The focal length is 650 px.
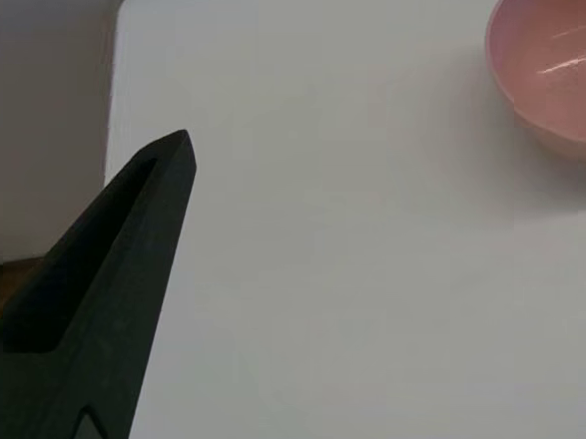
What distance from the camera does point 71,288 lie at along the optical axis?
3.59 inches

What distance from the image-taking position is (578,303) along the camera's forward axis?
391 mm

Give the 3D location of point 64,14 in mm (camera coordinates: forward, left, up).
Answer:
(670, 224, 205)

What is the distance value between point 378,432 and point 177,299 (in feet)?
0.578

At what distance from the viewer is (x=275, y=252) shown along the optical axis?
1.567 ft

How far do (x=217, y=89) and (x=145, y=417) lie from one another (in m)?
0.261

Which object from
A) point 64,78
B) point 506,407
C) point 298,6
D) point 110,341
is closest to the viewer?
point 110,341

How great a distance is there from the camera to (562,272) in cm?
40.1

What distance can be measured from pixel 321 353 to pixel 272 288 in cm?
6.1

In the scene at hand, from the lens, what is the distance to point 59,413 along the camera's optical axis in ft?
0.244

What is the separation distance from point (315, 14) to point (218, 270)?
0.235 meters

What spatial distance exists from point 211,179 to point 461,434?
26.7 cm

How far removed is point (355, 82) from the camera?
511mm

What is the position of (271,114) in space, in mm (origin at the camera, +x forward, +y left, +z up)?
(525, 16, 85)

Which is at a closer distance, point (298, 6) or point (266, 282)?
point (266, 282)

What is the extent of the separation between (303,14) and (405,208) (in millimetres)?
210

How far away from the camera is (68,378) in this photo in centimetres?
7.6

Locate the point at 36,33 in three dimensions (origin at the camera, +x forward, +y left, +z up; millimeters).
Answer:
(693, 258, 192)

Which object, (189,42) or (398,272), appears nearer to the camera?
(398,272)

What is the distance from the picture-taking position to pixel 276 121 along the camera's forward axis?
0.521 m

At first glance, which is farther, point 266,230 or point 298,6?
point 298,6

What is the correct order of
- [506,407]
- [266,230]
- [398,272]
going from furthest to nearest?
[266,230] > [398,272] > [506,407]

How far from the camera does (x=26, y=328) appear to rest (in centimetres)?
8.5
